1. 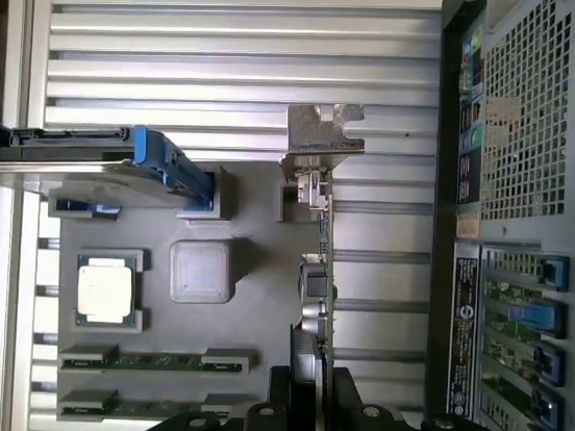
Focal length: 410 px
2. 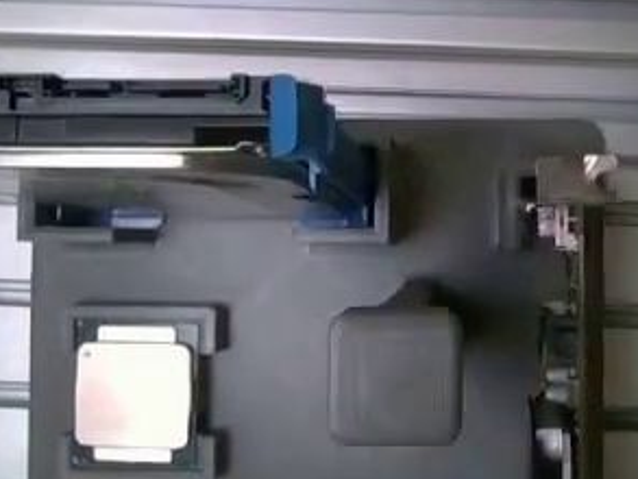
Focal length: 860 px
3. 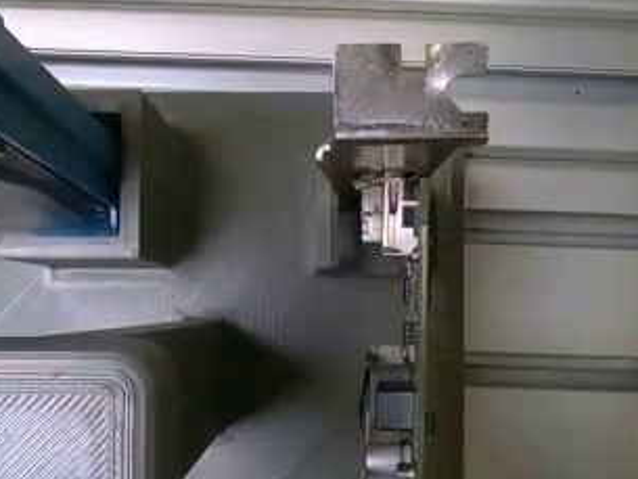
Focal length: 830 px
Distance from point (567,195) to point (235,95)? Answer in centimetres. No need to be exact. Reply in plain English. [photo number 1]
The actual distance between point (235,95) and point (567,195) is close to 24 centimetres.
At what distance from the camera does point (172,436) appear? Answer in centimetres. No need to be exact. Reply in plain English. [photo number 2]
From the look of it, point (172,436) is 32 centimetres from the camera.
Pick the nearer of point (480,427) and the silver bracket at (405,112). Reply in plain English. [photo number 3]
When point (480,427) and the silver bracket at (405,112) are compared by distance to the camera, the closer is the silver bracket at (405,112).
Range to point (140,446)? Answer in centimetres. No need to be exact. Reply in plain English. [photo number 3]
The camera sees point (140,446) at a depth of 8 centimetres.
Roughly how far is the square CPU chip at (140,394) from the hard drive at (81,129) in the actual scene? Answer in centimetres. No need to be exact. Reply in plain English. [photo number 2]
The direct distance between the square CPU chip at (140,394) and the hard drive at (81,129) works out to 16 centimetres.
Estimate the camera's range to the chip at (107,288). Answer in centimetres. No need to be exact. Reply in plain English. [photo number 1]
The estimated depth of the chip at (107,288) from the camera is 30 centimetres.
